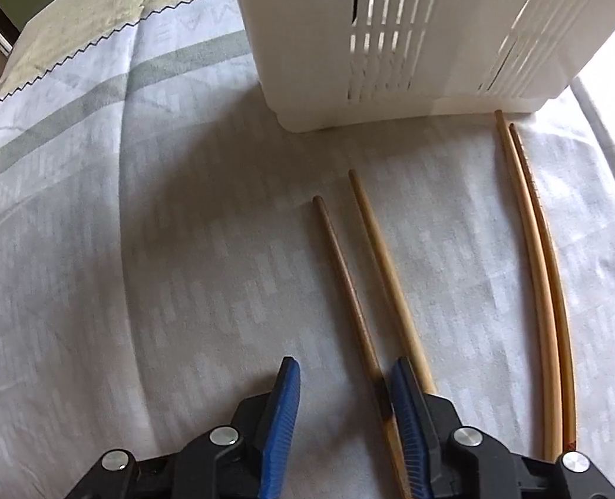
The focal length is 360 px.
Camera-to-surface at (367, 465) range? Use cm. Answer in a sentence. The z-distance from the camera to the surface at (367, 465) is 11.6 cm.
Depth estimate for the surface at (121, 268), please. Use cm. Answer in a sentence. The distance between the lens and the surface at (121, 268) is 14.3 cm.
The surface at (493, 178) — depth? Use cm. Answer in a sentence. The photo places the surface at (493, 178) at a depth of 14.0 cm.
